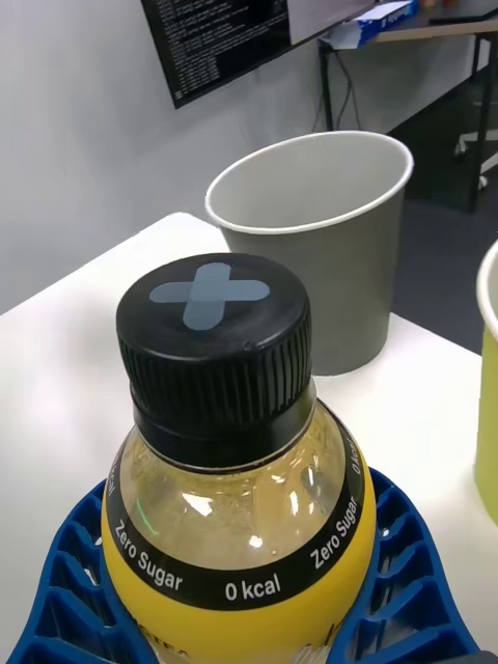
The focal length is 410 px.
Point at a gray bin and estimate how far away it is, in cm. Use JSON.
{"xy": [322, 239], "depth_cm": 35.1}
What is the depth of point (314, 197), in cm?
52.4
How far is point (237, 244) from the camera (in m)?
0.40
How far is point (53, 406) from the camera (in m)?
0.60
